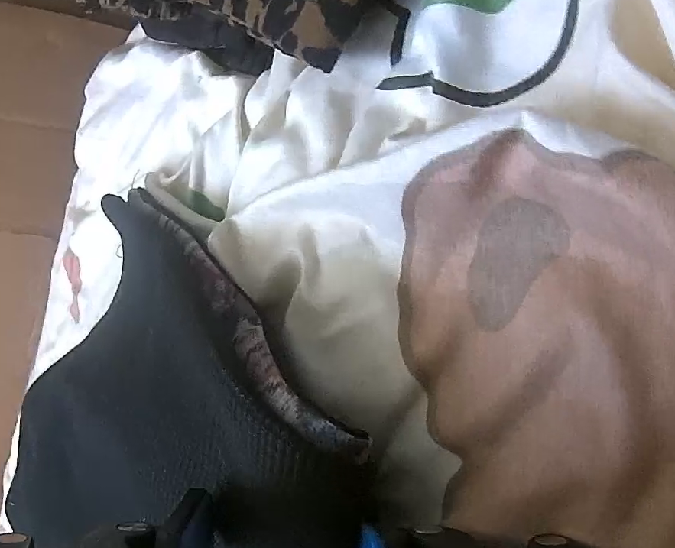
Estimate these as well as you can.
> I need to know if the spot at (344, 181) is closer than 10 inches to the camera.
yes
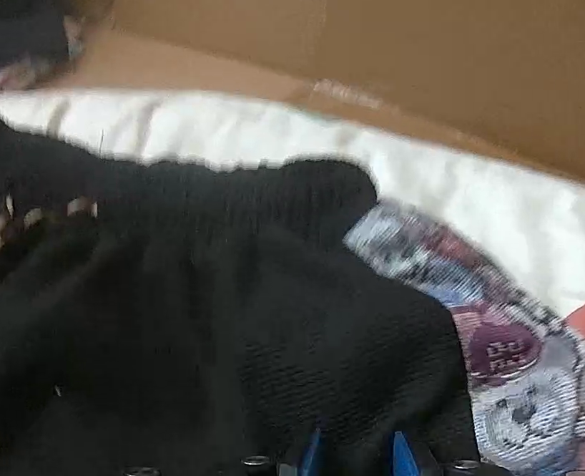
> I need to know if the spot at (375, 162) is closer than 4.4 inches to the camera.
no
